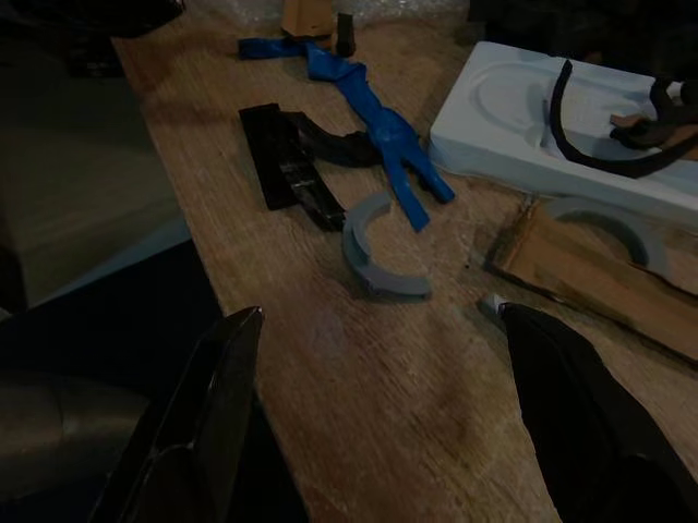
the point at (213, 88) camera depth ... 30.5 centimetres
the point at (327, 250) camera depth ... 22.8 centimetres
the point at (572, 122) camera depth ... 25.3 centimetres
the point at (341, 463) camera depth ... 17.1 centimetres
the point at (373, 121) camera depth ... 27.7 centimetres
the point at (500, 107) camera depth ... 26.1 centimetres
